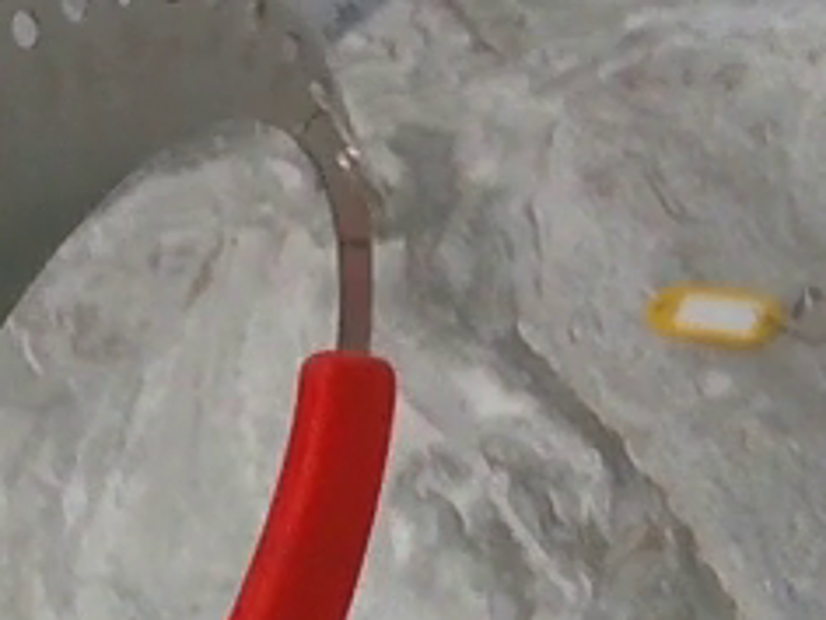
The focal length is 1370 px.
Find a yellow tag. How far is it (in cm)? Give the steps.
Pixel: (719, 317)
Opposite edges: (649, 305), (780, 325)
Size in the image = √((780 - 649)² + (325 - 305)²) = 133 px
Actual size ≈ 4.6 cm
Depth = focal length × actual size / size in the image = 1370 × 4.6 / 133 = 47.4 cm
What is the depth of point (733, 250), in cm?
48.7
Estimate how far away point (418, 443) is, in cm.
49.3
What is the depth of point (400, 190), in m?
0.617
